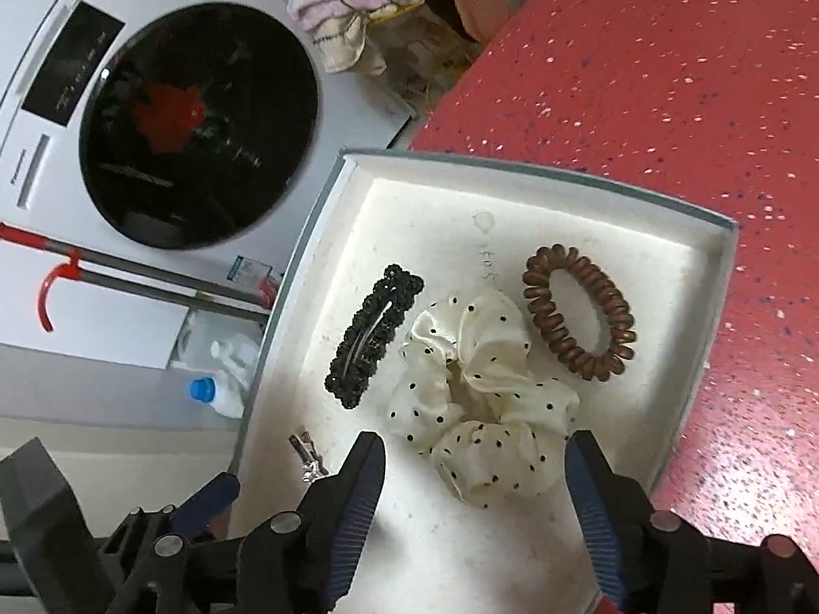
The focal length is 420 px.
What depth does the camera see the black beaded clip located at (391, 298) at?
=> 22.0 cm.
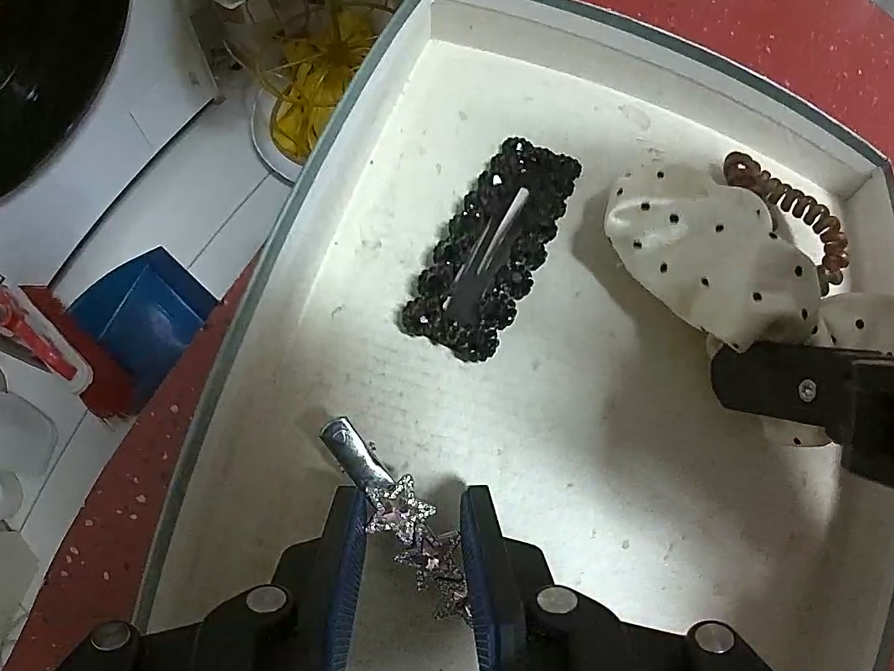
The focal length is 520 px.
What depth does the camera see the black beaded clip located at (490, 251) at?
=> 14.8 cm.
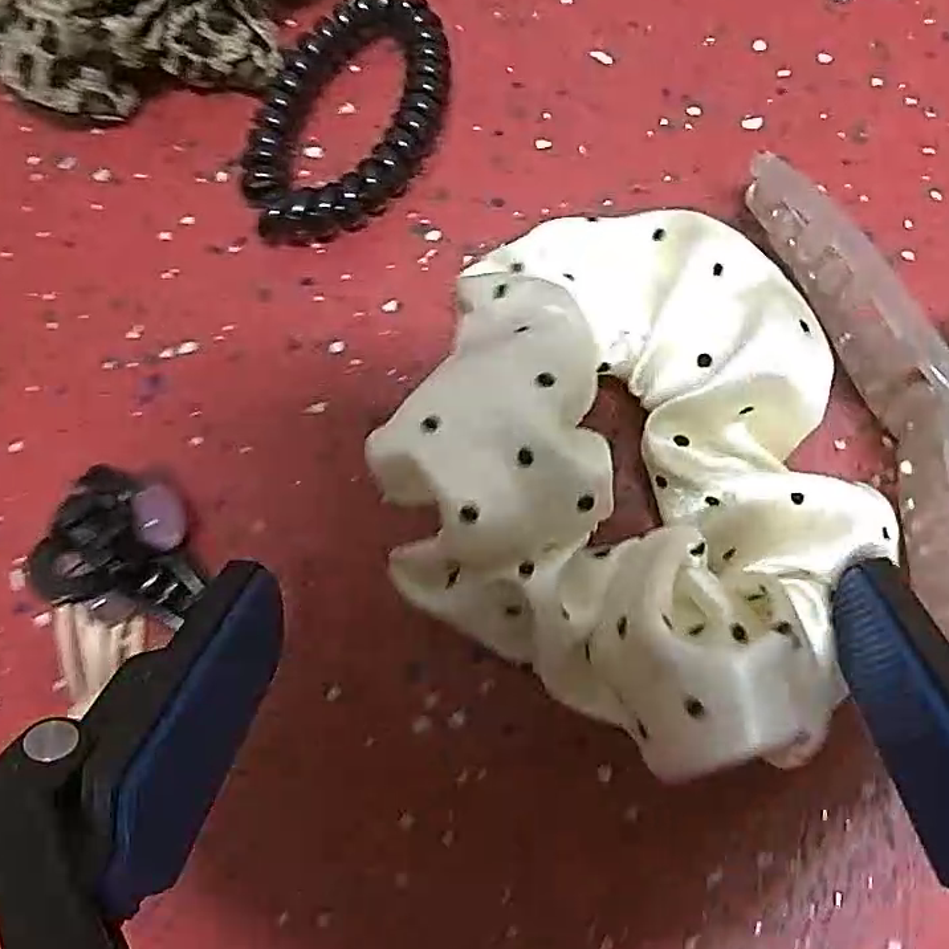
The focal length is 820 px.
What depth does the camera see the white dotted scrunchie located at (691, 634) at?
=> 10.6 cm.
